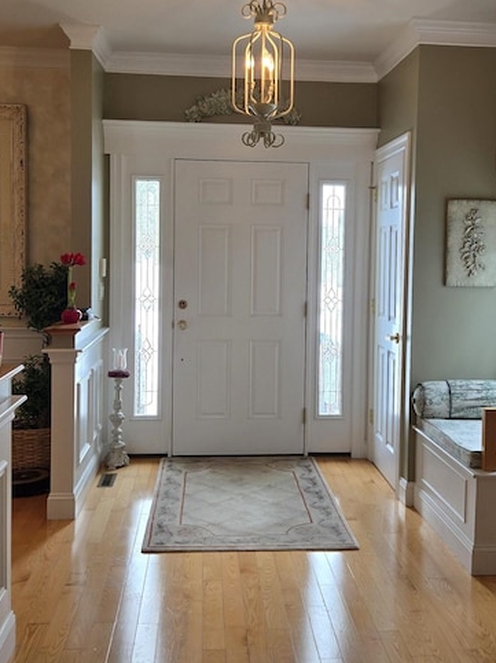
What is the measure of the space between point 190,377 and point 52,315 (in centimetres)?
110

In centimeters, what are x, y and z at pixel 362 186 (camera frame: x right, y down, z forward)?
(80, -102, 523)

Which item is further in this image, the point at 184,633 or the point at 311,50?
the point at 311,50

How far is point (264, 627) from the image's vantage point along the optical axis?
3.02 m

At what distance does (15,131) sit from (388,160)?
243 cm

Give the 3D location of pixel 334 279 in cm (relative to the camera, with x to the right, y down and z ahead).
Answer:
(61, -37, 531)

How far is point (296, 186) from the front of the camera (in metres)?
5.20

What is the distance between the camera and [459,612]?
3.16 metres

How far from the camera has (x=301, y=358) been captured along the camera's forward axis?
5.34 meters

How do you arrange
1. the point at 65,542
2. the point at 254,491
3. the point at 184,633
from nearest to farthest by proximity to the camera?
the point at 184,633, the point at 65,542, the point at 254,491

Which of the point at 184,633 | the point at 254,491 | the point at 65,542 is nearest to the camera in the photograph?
the point at 184,633

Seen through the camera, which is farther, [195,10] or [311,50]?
[311,50]

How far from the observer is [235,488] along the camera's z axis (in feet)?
15.4

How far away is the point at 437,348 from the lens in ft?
14.2

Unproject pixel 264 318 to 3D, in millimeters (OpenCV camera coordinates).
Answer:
(118, -96, 5293)

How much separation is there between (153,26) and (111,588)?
309 cm

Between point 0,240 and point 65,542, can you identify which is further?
point 0,240

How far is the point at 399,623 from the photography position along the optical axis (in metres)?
3.05

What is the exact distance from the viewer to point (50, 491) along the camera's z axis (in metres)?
4.33

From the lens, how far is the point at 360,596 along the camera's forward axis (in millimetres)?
3288

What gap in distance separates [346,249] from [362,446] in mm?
1406

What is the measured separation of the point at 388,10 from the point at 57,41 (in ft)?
6.87

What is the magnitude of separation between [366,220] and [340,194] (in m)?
0.26
